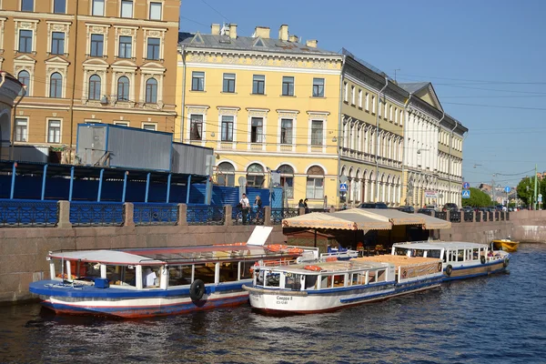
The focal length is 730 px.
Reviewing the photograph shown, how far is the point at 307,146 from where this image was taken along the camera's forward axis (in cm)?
4947

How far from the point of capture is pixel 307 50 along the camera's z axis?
50.2m

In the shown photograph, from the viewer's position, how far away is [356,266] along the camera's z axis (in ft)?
84.0

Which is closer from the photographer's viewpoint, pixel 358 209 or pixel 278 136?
pixel 358 209

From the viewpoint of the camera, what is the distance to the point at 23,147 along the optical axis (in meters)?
32.7

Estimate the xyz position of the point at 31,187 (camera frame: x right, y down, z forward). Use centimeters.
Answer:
(-937, 23, 2812)

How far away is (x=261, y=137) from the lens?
162ft

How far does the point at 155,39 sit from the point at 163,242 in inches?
938

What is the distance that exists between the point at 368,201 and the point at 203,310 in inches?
1349

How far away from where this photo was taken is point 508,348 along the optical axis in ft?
65.7

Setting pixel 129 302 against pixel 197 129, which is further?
pixel 197 129

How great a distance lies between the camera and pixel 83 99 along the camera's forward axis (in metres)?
47.0

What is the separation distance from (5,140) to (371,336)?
1734 centimetres

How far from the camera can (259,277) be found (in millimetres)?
23234

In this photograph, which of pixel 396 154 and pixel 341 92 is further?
pixel 396 154

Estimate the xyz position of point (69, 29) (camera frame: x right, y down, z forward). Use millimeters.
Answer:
(-13103, -9820, 46719)

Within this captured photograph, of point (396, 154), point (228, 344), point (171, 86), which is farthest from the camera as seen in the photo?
point (396, 154)

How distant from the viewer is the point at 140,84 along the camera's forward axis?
156 feet

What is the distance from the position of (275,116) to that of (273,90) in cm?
179

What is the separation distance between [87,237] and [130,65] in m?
25.4

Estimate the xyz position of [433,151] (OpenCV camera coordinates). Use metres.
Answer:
(16.87, -3.20, 76.19)

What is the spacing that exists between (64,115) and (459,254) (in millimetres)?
26498

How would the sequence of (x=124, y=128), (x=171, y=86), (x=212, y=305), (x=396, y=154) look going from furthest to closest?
(x=396, y=154) → (x=171, y=86) → (x=124, y=128) → (x=212, y=305)
